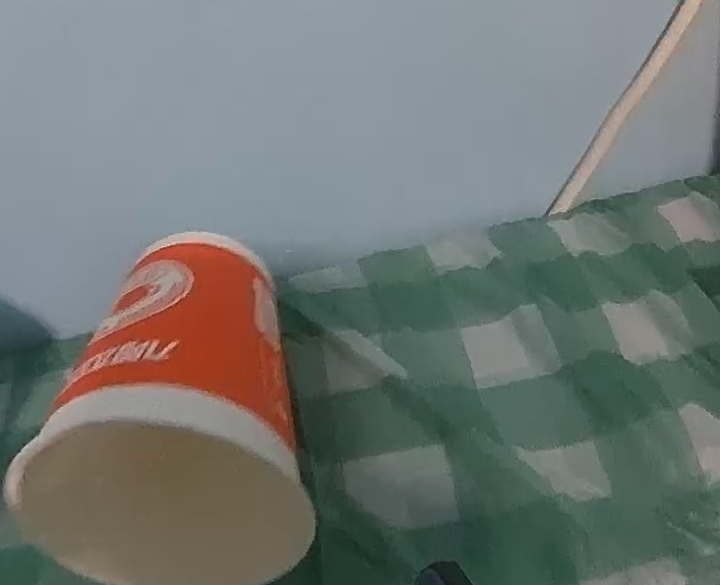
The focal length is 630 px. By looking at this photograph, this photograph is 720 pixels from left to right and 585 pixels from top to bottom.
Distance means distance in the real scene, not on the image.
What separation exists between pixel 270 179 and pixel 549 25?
136 mm

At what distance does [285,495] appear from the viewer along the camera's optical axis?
15.2 cm

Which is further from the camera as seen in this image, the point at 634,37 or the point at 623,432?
the point at 634,37

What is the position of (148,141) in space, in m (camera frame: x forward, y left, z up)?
(0.232, 0.079, 0.061)

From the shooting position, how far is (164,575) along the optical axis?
0.175m

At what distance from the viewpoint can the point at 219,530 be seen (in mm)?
160

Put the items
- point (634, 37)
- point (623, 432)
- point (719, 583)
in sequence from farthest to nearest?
point (634, 37) > point (623, 432) > point (719, 583)

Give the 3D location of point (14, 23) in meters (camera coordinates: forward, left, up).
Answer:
(0.185, 0.113, 0.102)

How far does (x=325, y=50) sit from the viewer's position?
0.225 meters

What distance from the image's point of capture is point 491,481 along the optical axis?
0.647 feet

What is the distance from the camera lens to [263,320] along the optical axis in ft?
0.666

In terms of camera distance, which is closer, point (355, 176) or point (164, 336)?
point (164, 336)

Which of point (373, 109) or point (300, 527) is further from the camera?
point (373, 109)

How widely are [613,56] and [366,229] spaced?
141 millimetres

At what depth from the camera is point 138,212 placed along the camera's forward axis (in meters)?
0.251

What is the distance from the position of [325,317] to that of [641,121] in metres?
0.178

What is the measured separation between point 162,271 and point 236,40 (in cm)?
9.0

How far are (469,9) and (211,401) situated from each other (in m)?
0.177

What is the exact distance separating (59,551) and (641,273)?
247mm

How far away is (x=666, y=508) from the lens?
0.179m

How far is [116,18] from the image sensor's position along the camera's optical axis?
196 mm

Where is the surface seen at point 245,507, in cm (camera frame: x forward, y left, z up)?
(15.4, 2.9, -5.5)

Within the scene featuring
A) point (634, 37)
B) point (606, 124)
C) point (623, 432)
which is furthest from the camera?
point (606, 124)
